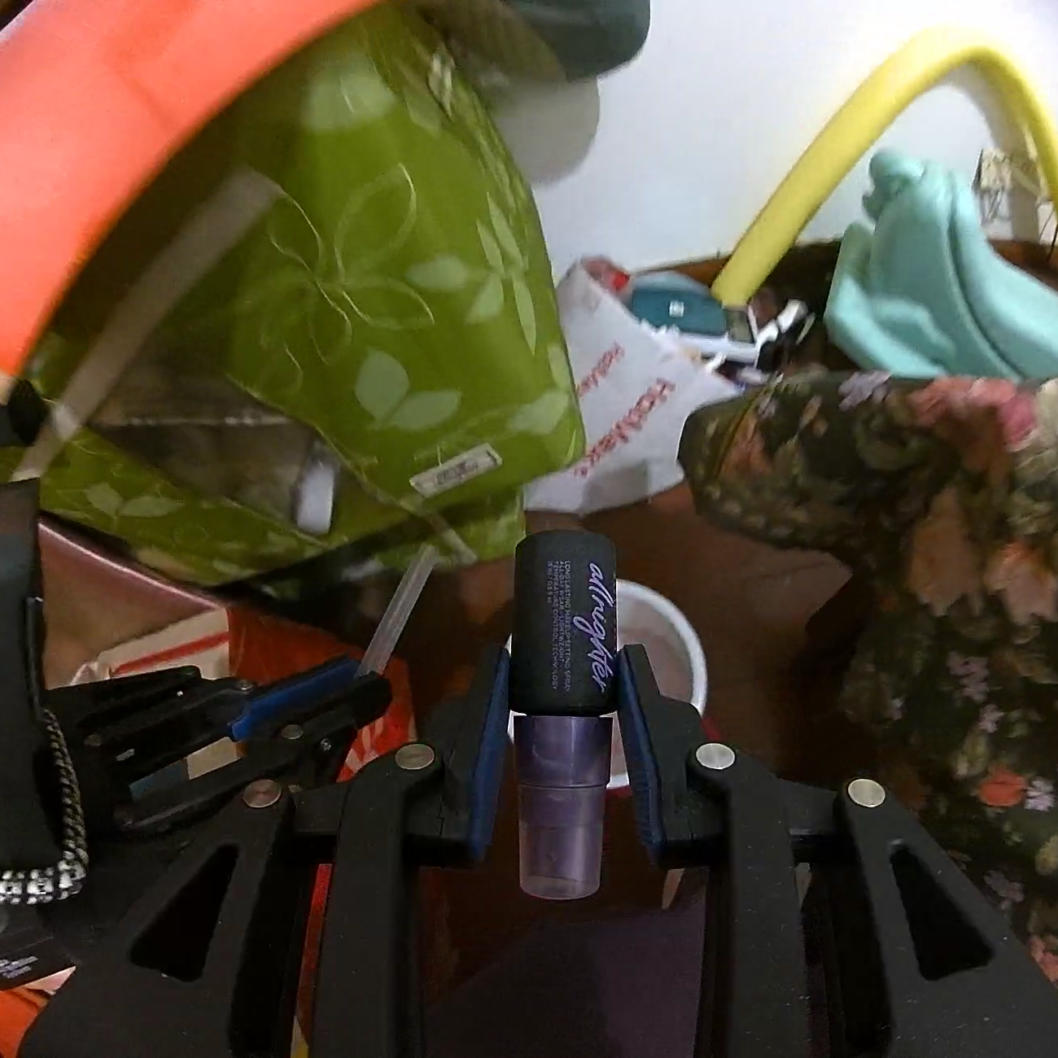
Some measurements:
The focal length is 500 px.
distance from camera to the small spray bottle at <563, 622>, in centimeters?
11.2 cm.
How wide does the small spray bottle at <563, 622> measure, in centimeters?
2.0 cm.
